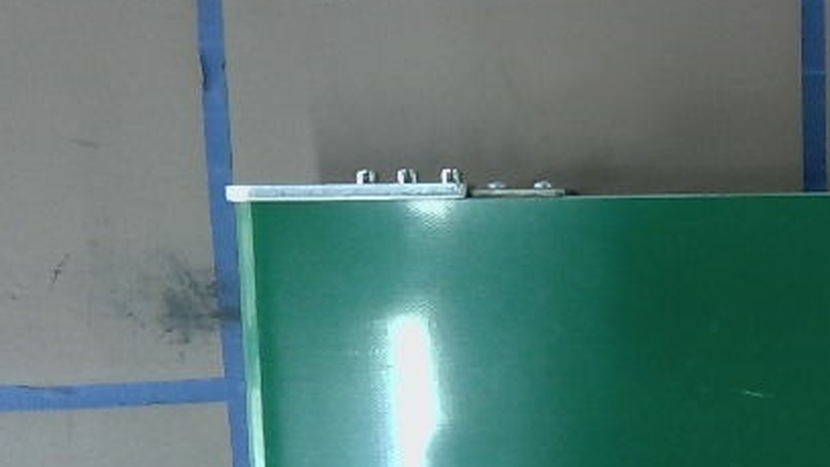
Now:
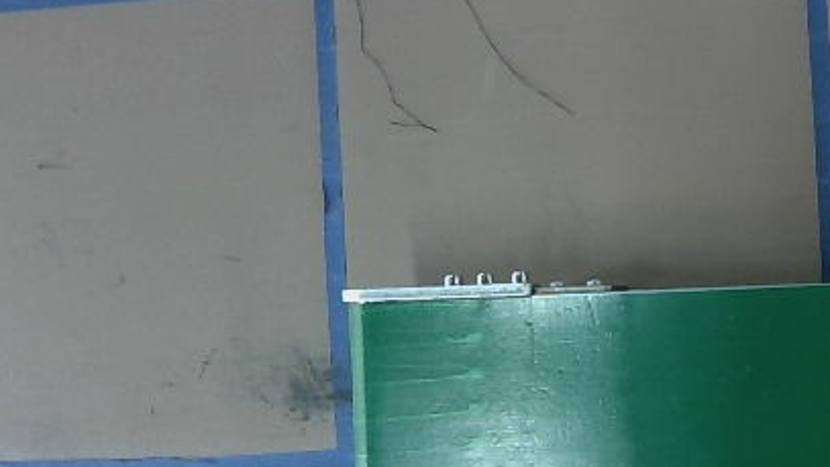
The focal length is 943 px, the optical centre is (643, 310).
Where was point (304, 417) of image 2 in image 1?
[184, 339]
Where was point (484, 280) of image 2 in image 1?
[406, 178]
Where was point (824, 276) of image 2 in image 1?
[807, 184]
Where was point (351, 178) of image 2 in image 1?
[236, 47]
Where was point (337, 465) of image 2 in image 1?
[225, 397]
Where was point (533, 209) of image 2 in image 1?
[463, 93]
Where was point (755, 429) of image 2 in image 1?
[733, 363]
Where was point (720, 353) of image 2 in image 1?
[695, 273]
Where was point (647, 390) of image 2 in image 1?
[606, 316]
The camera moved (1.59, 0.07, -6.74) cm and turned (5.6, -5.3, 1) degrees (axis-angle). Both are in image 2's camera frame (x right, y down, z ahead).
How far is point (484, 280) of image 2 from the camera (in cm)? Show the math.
Same point in image 1: (406, 178)
Lens distortion: small
Without the rotation = (406, 178) rotated by (-5.6, 5.3, -1) degrees = (497, 276)
Parallax in x = 497 − 484 = 13 px
Pixels from centre = 497 − 643 = -146 px
Depth = (focal length × move right − pixels from centre × move ahead) / parallax = (943 × 1.59 − (-146) × (-6.74)) / 13 = (1499.37 − 984.04) / 13 = 515.33 / 13 = 39.6 cm
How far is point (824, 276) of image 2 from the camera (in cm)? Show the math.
Same point in image 1: (807, 184)
Lens distortion: small
Without the rotation = (807, 184) rotated by (-5.6, 5.3, -1) degrees = (895, 272)
Parallax in x = 895 − 824 = 71 px
Pixels from centre = 895 − 643 = 252 px
Depth = (focal length × move right − pixels from centre × move ahead) / parallax = (943 × 1.59 − 252 × (-6.74)) / 71 = (1499.37 − (-1698.48)) / 71 = 3197.85 / 71 = 45.0 cm
